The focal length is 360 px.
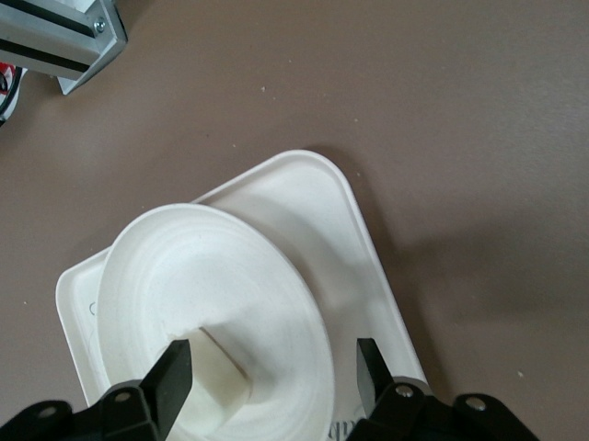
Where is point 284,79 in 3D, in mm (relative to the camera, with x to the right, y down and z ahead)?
(-7, -87, 216)

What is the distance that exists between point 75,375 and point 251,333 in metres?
0.23

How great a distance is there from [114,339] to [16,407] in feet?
0.79

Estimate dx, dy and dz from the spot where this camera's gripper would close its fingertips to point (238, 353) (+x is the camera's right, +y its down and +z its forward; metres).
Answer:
(-0.029, 0.031, 0.080)

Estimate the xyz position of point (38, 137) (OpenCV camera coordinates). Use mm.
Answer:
(-245, -80, 334)

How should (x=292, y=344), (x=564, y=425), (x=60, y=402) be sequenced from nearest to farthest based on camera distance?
(x=60, y=402), (x=564, y=425), (x=292, y=344)

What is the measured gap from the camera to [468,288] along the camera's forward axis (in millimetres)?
181

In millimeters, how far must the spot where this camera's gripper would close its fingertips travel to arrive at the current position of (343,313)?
58

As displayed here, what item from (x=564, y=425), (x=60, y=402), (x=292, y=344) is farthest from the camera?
(x=292, y=344)

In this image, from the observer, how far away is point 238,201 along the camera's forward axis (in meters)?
0.23

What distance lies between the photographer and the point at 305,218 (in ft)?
0.70

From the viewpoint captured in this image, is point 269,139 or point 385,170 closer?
point 385,170

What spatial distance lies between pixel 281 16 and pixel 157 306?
221 millimetres

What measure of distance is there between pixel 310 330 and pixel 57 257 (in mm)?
267

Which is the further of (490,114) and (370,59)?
(370,59)

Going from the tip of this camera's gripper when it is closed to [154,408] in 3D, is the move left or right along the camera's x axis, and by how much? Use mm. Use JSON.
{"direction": "left", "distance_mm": 36}

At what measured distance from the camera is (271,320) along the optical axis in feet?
0.75

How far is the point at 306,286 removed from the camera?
0.22m

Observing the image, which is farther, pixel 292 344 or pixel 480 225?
pixel 292 344

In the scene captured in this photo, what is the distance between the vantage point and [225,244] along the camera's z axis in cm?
24.0

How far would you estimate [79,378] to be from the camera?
340 mm

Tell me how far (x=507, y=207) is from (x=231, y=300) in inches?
6.84

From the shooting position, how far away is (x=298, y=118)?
0.21 metres

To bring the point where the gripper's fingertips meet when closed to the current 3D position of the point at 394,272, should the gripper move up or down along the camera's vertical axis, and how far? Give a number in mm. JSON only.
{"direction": "up", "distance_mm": 32}

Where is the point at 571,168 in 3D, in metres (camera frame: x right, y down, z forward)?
(0.123, -0.024, 0.158)

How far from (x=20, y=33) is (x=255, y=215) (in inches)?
7.79

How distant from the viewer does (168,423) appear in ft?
0.42
